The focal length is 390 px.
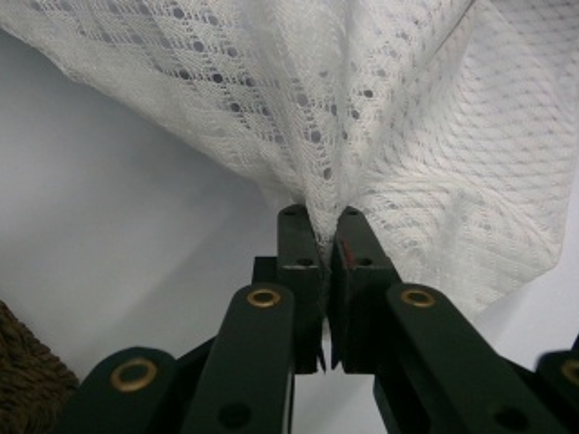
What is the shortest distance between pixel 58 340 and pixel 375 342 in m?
0.106

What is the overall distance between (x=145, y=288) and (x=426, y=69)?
12.7 cm

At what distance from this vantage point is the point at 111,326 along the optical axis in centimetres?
13.1

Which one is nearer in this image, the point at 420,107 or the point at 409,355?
the point at 409,355

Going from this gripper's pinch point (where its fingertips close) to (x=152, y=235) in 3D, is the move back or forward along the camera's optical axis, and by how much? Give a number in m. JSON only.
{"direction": "forward", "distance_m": 0.028}

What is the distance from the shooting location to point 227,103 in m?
0.102

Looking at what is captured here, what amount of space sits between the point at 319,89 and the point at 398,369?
0.064 metres

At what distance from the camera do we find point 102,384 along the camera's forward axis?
5.4cm

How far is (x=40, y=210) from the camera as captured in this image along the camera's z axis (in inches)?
5.33

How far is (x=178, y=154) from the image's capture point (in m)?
0.152

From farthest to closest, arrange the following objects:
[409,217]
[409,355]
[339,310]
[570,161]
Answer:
[570,161], [409,217], [339,310], [409,355]

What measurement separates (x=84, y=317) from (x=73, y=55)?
82 mm

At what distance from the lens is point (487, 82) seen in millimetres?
168

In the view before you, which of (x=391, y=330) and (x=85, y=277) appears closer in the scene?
(x=391, y=330)

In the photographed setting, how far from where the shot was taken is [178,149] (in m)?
0.152

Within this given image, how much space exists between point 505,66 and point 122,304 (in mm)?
180

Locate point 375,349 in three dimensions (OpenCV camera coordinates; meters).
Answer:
(0.017, 0.026, 0.079)

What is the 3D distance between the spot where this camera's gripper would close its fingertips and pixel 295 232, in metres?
0.023

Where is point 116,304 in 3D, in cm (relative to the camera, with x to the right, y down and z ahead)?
(-5.9, 3.0, 13.3)

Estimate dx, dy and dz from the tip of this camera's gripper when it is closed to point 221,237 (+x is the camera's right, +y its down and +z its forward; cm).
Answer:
(-3.2, 0.0, 3.3)

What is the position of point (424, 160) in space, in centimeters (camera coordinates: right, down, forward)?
(5.1, -2.2, 15.0)

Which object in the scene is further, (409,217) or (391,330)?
(409,217)

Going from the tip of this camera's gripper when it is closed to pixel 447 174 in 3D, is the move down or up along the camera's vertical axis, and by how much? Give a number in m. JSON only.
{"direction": "up", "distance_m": 0.024}

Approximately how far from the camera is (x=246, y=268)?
0.476 ft

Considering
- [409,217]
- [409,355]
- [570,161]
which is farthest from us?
[570,161]

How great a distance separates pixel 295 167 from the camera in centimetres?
10.0

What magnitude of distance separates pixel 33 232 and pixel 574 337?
21.3cm
